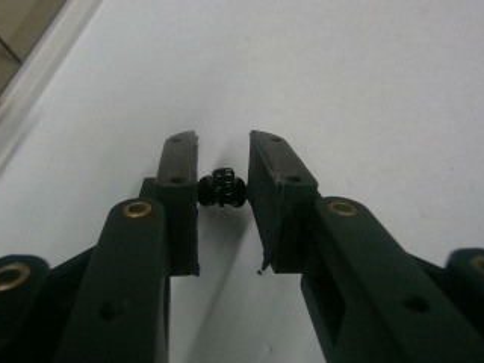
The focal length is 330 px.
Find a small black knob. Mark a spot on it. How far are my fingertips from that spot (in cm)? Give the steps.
Where the fingertips would meet: pixel (220, 167), depth ≈ 10.8 cm
Small black knob: pixel (220, 188), depth ≈ 10.0 cm
Forward = object depth - fingertip depth = 10.0 - 10.8 = -0.8 cm
Right of the fingertips ≈ 0.0 cm
Down from the fingertips ≈ 0.7 cm
Straight-line distance = √(forward² + right² + down²) = √((-0.8)² + 0.0² + 0.7²) = 1.1 cm
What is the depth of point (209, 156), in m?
0.12
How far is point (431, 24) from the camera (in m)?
0.14
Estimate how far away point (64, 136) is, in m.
0.12
